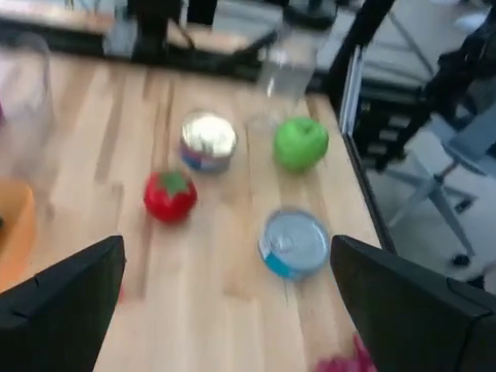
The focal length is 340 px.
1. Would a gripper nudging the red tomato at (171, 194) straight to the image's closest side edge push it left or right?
Left
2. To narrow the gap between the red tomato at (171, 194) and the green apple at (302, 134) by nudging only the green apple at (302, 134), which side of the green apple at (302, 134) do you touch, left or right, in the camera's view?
Right
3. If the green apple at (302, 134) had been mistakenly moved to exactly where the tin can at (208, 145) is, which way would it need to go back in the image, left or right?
Right
